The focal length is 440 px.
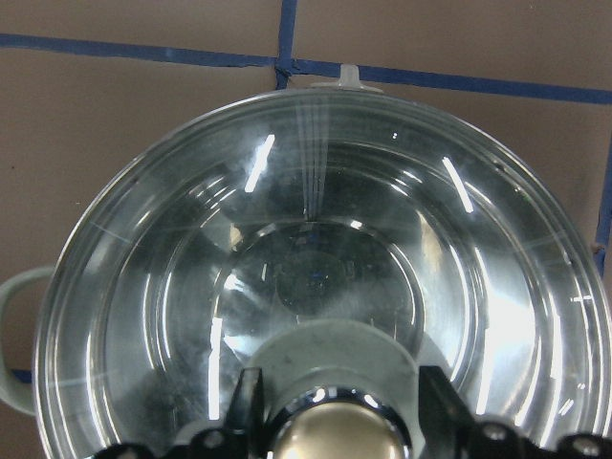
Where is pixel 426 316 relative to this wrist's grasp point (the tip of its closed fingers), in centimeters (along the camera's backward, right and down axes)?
(-8.8, 5.3, -1.0)

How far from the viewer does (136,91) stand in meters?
0.31

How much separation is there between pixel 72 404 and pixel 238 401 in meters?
0.10

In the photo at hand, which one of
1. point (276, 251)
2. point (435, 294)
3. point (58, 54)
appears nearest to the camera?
point (435, 294)

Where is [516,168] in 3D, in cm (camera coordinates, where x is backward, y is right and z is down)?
(-18.1, 8.4, -2.4)

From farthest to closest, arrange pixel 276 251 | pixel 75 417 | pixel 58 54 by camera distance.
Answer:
pixel 58 54
pixel 276 251
pixel 75 417

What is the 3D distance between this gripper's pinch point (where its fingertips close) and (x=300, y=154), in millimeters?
106

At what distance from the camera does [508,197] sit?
190mm

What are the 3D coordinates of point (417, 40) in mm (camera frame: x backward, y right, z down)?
(-306, 73, -129)

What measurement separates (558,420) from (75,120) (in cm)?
33.9

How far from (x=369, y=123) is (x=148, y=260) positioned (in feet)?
0.39

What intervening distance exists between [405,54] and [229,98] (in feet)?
0.41

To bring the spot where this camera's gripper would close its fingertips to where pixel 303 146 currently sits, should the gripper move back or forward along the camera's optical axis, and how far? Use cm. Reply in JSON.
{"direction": "forward", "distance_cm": 4.1}

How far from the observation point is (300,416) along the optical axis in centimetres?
12.8

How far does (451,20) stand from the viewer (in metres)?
0.30

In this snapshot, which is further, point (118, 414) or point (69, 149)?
point (69, 149)

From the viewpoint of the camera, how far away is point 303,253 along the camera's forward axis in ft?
0.91

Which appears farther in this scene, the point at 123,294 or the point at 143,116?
the point at 143,116

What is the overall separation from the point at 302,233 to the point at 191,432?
0.17m

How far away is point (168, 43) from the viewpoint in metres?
0.30

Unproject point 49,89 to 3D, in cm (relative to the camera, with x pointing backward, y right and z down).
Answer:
(-30.6, -18.2, -9.5)

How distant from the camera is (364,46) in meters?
0.31

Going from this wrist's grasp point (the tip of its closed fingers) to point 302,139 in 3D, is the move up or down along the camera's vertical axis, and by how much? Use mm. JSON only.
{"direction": "up", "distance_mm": 99}

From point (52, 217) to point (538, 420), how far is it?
0.33 metres

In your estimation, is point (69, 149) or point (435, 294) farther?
point (69, 149)

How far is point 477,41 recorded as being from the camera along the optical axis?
0.31m

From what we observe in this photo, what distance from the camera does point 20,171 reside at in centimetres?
31.2
